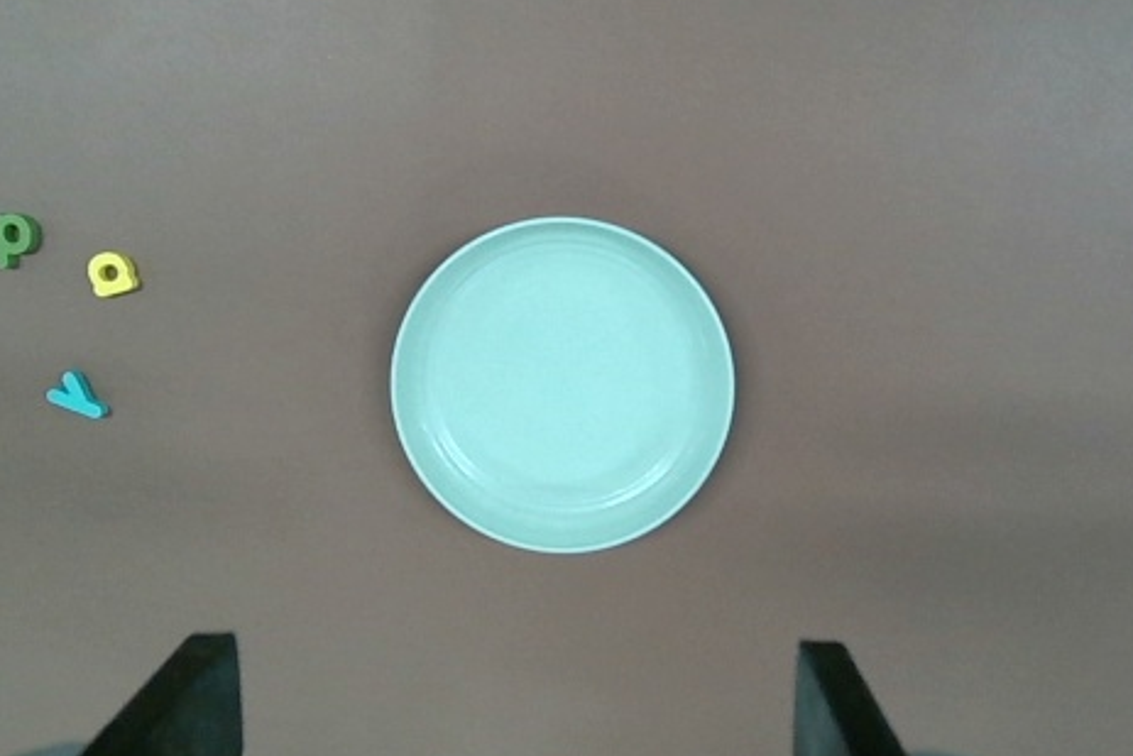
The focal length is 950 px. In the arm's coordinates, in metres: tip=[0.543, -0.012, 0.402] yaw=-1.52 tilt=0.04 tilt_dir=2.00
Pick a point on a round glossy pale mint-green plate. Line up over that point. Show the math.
Round glossy pale mint-green plate: at (564, 363)
Going straight down, the gripper lands at: (588, 329)
Offset right in the picture ≈ -0.015 m
Offset up in the picture ≈ -0.020 m
Picture right, in the arm's axes = (cos(yaw), sin(yaw)) = (cos(-1.52), sin(-1.52)) = (0.051, -0.999)
Picture up, in the arm's axes = (-sin(yaw), cos(yaw)) = (0.999, 0.051)
Move = offset right * picture right + offset up * picture up = -0.015 * (0.051, -0.999) + (-0.020) * (0.999, 0.051) = (-0.021, 0.014) m
Goal = tip + move = (0.543, -0.012) + (-0.021, 0.014) = (0.522, 0.002) m
Length of the move = sqrt((-0.021)^2 + 0.014^2) = 0.025 m
Lined up already (within 0.02 m)? 0.025 >= 0.02, so no
